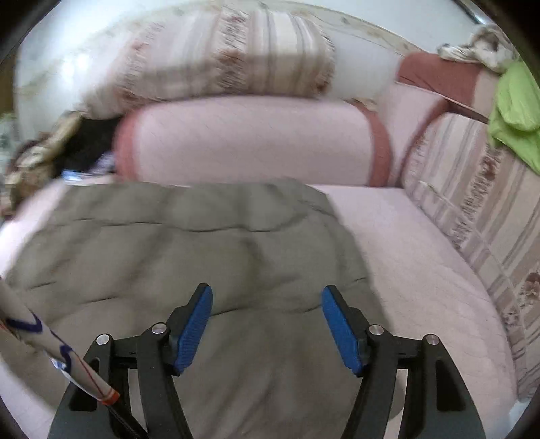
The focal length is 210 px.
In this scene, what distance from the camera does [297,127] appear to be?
1.490ft

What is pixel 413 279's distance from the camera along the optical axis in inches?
11.04

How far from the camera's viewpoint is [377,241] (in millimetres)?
350

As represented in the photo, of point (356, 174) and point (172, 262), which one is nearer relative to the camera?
point (172, 262)

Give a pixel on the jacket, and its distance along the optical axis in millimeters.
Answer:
(176, 243), 179 millimeters

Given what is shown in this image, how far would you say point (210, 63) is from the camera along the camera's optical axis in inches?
14.35

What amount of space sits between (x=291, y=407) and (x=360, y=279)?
0.420ft

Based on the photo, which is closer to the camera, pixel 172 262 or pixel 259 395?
pixel 259 395

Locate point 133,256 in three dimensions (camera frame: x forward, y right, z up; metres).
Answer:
(0.159, -0.120, -0.022)

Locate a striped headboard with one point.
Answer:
(479, 209)

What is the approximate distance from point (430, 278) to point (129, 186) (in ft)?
1.650

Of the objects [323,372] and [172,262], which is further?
[172,262]

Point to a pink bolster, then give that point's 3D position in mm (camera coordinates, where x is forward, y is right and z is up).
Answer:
(250, 145), at (453, -40, 202)

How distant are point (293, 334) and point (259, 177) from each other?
41.2 centimetres

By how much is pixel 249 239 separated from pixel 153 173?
409 mm

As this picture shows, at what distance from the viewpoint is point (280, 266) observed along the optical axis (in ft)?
0.601

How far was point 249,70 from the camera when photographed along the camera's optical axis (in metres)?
0.390

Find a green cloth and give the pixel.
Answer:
(513, 111)

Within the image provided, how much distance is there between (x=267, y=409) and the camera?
0.095 m

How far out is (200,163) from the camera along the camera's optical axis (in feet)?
1.514

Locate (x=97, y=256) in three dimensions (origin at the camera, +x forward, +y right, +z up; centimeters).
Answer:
(14.8, -16.2, -2.2)
